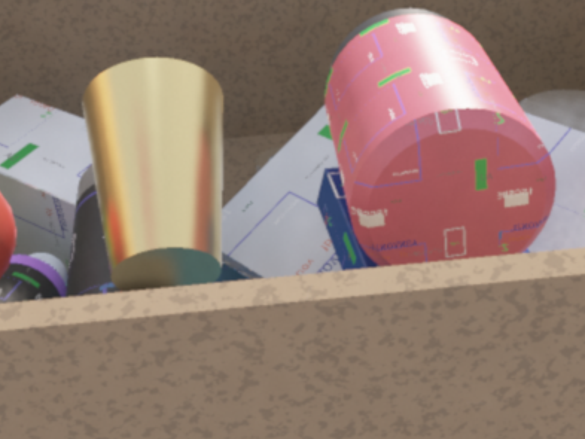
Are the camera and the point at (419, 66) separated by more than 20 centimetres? Yes.
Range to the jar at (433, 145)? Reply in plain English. The estimated depth of the jar at (433, 145) from the camera is 36.1 centimetres.
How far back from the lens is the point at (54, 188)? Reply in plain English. The camera depth at the point at (54, 188) is 55.1 centimetres.
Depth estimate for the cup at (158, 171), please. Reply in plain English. The cup at (158, 171) has a depth from the camera of 41.6 centimetres.
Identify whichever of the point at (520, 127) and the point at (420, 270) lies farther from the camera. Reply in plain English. Out of the point at (520, 127) and the point at (420, 270), the one further from the camera is the point at (520, 127).
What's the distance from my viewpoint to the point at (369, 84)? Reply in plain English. In this image, the depth of the point at (369, 84) is roughly 40.5 centimetres.
